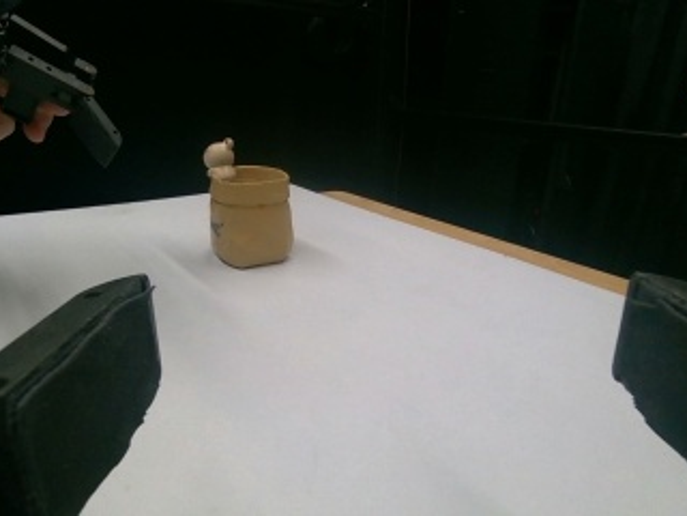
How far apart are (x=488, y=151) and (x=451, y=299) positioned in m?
1.261

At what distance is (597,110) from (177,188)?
1.352m

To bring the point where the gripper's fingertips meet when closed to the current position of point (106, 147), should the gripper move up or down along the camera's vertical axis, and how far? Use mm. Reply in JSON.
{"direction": "up", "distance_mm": 80}

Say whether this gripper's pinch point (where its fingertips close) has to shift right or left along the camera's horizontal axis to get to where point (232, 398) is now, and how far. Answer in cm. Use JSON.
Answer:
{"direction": "left", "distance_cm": 6.7}

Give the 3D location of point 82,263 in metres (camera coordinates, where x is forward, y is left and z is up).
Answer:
(0.406, 0.228, -0.005)

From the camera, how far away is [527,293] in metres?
0.390

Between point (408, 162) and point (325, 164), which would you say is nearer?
point (325, 164)

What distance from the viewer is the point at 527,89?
1.534 m

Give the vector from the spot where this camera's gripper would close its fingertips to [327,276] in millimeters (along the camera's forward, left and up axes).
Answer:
(292, 23, -9)

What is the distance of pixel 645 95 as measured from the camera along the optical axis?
1488 millimetres

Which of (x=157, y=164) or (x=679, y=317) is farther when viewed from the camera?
(x=157, y=164)

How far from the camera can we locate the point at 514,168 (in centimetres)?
151.2

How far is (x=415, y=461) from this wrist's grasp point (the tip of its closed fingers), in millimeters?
132

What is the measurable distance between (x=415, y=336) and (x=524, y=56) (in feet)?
4.901

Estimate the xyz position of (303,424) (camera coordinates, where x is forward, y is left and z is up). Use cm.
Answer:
(22.9, 2.0, -8.2)

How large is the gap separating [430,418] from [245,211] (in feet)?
0.765

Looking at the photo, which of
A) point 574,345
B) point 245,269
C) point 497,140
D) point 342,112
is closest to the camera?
point 574,345

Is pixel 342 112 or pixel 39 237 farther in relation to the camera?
pixel 342 112

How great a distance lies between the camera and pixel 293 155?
123.0 cm

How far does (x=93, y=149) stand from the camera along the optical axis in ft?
1.021

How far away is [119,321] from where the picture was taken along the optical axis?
0.242ft

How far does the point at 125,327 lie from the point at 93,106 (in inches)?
11.30

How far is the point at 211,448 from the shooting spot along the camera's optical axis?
0.699 ft

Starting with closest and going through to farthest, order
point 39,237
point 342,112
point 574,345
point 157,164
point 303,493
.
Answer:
point 303,493 < point 574,345 < point 39,237 < point 157,164 < point 342,112

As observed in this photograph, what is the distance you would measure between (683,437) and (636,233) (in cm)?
197.9

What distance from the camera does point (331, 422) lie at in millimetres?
232

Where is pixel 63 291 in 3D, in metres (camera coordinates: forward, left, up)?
(0.355, 0.214, -0.025)
